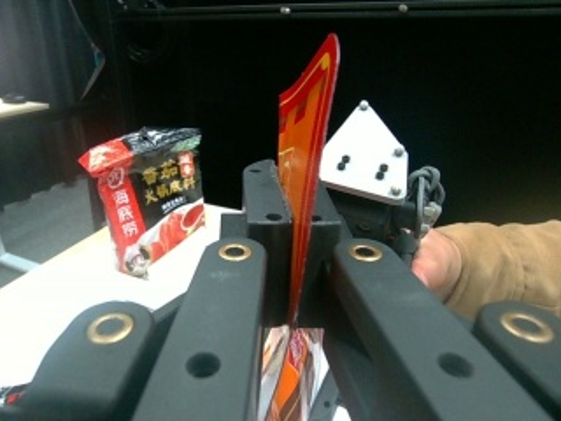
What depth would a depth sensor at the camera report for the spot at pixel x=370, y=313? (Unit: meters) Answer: I'd say 0.06 meters.
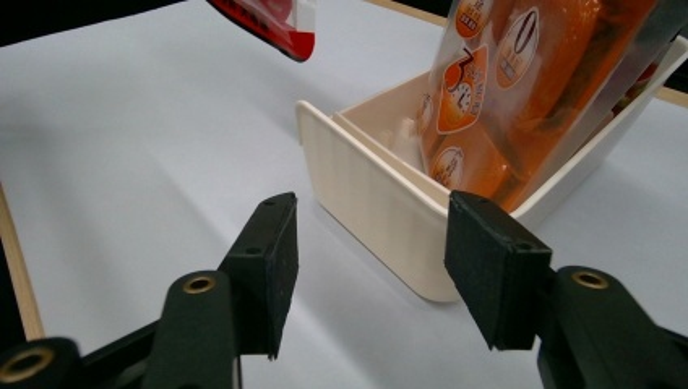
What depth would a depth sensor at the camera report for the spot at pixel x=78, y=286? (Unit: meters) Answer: I'd say 0.22 meters.
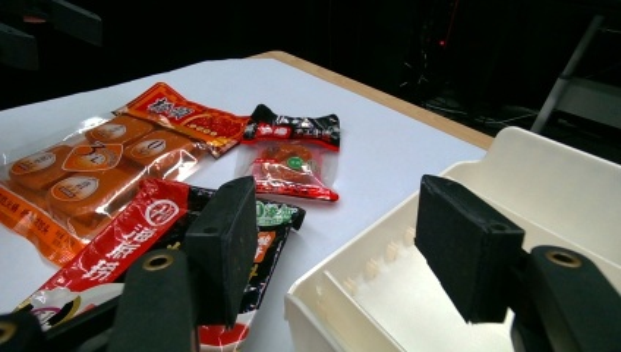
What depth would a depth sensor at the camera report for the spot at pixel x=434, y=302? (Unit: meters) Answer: I'd say 0.23 meters.
